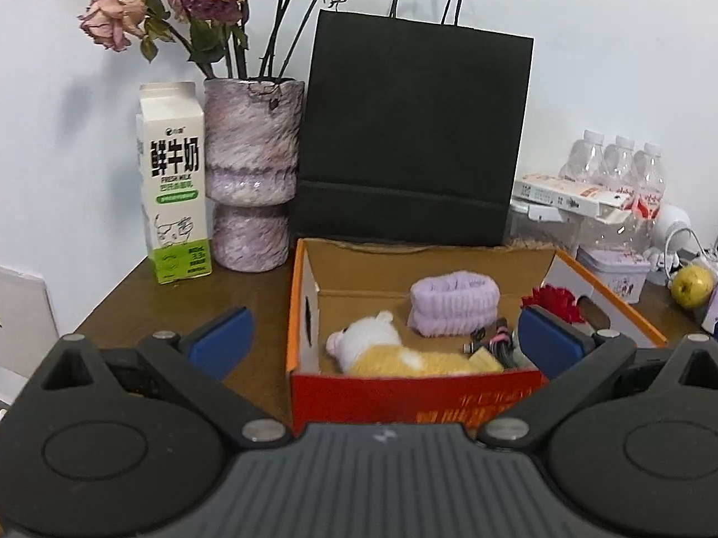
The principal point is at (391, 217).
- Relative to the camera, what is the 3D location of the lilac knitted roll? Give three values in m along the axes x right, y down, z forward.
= (0.069, 0.097, 0.403)
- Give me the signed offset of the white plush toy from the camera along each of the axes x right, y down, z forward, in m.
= (-0.014, 0.107, 0.304)
